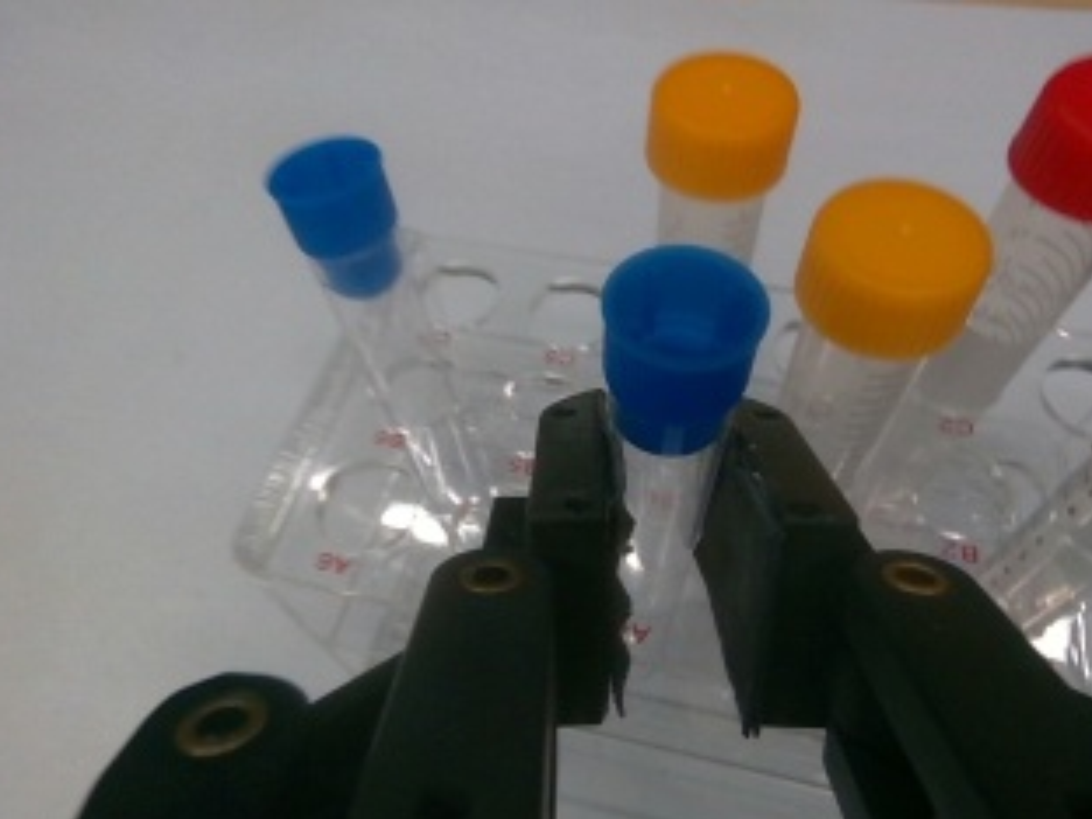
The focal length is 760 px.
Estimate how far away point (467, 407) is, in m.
0.142
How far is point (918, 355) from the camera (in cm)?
9.2
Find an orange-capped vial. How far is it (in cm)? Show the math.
Position in the image: (726, 99)
Endpoints: (650, 137), (787, 166)
Apparent size = sqrt((787 - 650)^2 + (166 - 137)^2) = 140 px
True size ≈ 2.0 cm
Distance from the camera = focal length * true size / apparent size = 760 * 2.0 / 140 = 10.9 cm
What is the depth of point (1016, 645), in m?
0.062
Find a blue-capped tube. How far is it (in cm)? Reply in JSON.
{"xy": [684, 302], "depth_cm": 7.0}
